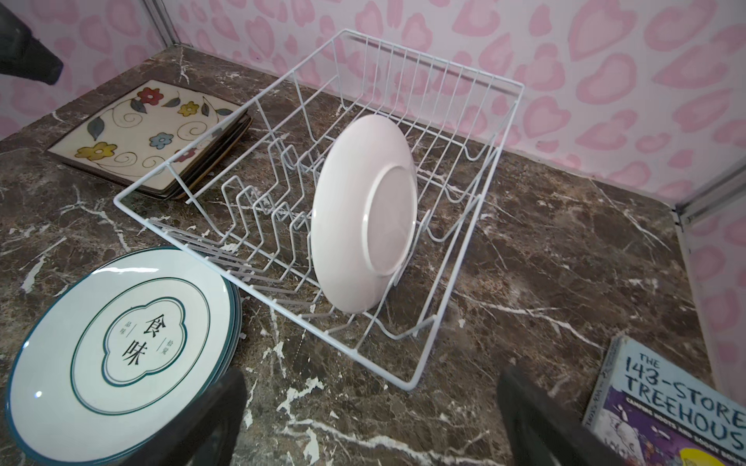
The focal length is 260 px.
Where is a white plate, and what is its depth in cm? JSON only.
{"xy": [363, 216], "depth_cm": 23.1}
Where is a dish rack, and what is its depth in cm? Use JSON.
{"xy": [361, 75], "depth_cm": 55.4}
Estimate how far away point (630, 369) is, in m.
0.292
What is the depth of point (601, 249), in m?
0.398
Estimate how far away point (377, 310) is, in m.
0.315
